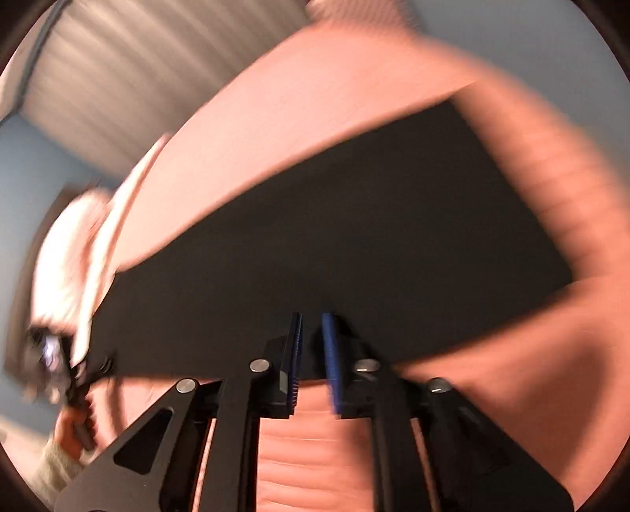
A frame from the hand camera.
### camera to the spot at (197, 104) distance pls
Around 129.0 cm.

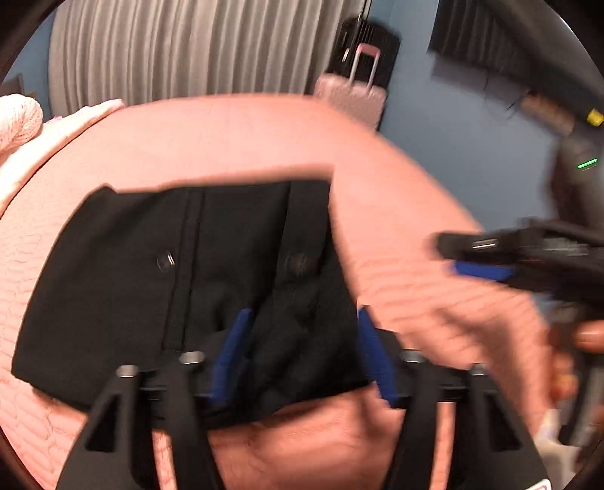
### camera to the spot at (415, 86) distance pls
Around 99.0 cm.

